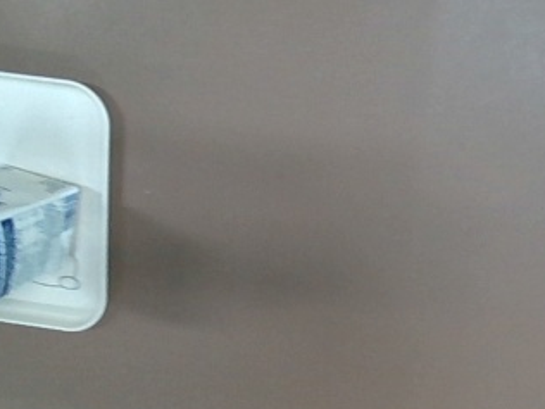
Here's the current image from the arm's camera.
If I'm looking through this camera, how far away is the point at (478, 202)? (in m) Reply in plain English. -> From where the picture was taken, the point at (478, 202) is about 0.537 metres away.
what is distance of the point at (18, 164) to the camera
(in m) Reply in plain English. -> The estimated depth of the point at (18, 164) from the camera is 0.619 metres.
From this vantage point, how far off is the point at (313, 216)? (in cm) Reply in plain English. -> Looking through the camera, the point at (313, 216) is about 57.1 centimetres away.
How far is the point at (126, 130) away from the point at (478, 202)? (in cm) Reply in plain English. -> Measured in 3D, the distance from the point at (126, 130) to the point at (478, 202) is 30.1 centimetres.
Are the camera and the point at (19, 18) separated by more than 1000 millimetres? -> no
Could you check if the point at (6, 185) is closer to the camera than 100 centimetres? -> yes
